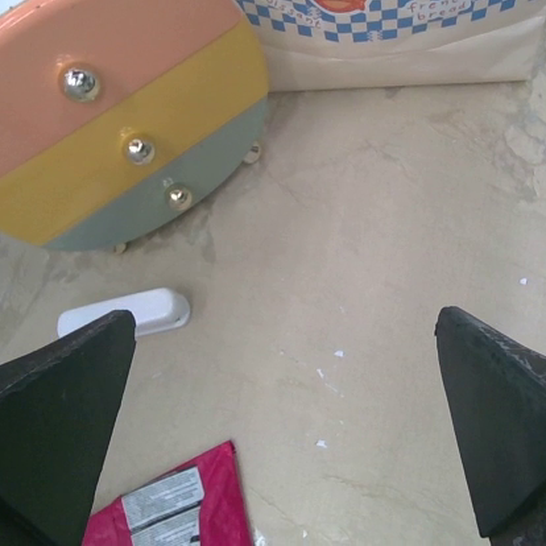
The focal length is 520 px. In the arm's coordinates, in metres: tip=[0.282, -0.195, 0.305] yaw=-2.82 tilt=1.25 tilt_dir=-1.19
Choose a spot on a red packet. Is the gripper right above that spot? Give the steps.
Red packet: pixel (190, 507)
Where the gripper would land: (357, 407)
Gap right in the image ≈ -0.127 m
Gap up in the image ≈ -0.071 m
Image right, in the arm's axes = (cos(yaw), sin(yaw)) = (cos(-2.82), sin(-2.82)) = (-0.949, -0.316)
Image up, in the arm's axes = (-sin(yaw), cos(yaw)) = (0.316, -0.949)
Move = gap right · image right + gap up · image up = -0.127 · (-0.949, -0.316) + (-0.071) · (0.316, -0.949) = (0.098, 0.108) m
Target = tip + move = (0.282, -0.195) + (0.098, 0.108) = (0.380, -0.087) m
Distance to move = √(0.098² + 0.108²) = 0.146 m
Lined up (within 0.02 m)? 0.146 ≥ 0.02, so no
